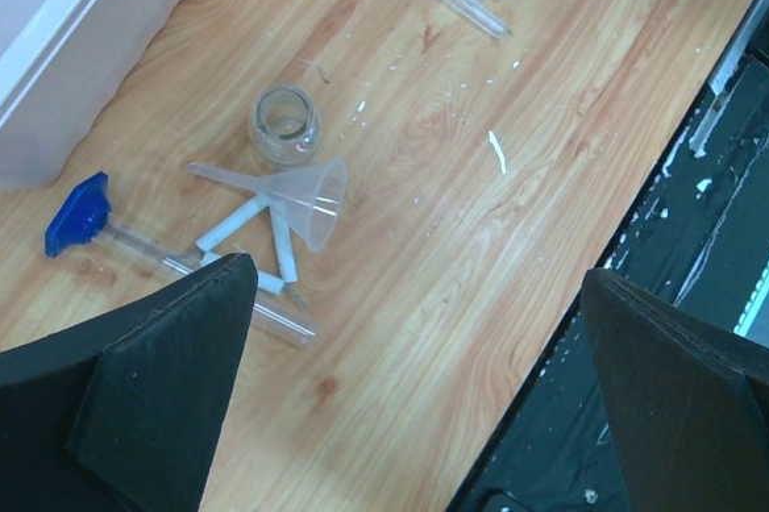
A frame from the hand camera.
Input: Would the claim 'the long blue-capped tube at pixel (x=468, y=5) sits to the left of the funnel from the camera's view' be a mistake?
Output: yes
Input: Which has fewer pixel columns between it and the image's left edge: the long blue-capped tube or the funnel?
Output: the funnel
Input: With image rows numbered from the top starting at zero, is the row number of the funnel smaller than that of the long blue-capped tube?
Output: no
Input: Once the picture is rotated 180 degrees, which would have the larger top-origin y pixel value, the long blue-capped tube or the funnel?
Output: the long blue-capped tube
